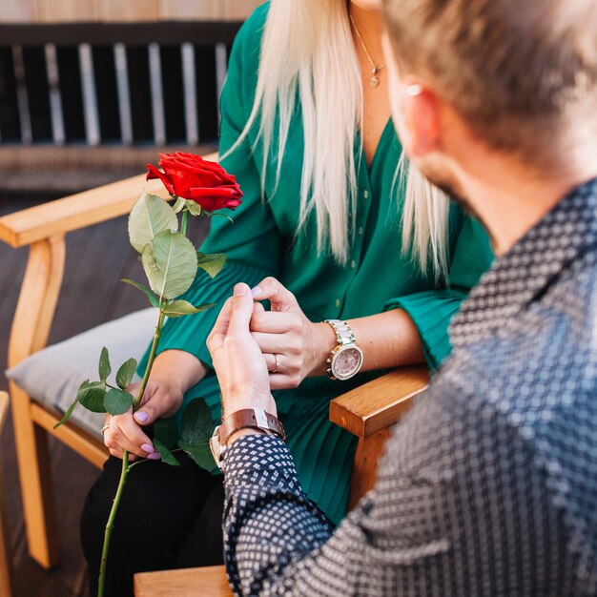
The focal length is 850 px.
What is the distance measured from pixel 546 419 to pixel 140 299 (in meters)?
2.40

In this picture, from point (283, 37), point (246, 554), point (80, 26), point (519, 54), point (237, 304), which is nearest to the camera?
point (519, 54)

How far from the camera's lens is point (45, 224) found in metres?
1.61

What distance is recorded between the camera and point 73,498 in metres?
2.05

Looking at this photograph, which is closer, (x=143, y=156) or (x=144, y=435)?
(x=144, y=435)

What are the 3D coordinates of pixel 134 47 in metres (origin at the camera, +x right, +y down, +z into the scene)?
(-0.66, -1.02, 3.43)

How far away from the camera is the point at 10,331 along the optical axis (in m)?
2.69

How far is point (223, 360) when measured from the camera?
1093mm

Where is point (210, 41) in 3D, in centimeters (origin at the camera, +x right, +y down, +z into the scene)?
(-34, -100, 328)

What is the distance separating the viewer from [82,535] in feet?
4.36

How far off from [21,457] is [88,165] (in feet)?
7.06

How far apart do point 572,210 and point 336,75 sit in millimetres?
786

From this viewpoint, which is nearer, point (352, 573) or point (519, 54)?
point (519, 54)

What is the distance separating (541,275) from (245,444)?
0.43 metres

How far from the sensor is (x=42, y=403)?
5.14 feet

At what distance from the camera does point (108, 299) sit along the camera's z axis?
9.49ft

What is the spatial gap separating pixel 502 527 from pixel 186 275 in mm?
529

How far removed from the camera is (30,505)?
69.0 inches

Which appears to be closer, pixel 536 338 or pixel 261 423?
pixel 536 338

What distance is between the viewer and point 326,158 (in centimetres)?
136

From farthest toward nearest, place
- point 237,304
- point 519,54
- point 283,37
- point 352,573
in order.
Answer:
1. point 283,37
2. point 237,304
3. point 352,573
4. point 519,54

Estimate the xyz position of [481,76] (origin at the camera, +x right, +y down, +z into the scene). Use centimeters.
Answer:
(14, -17, 64)

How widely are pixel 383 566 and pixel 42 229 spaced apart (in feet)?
3.70
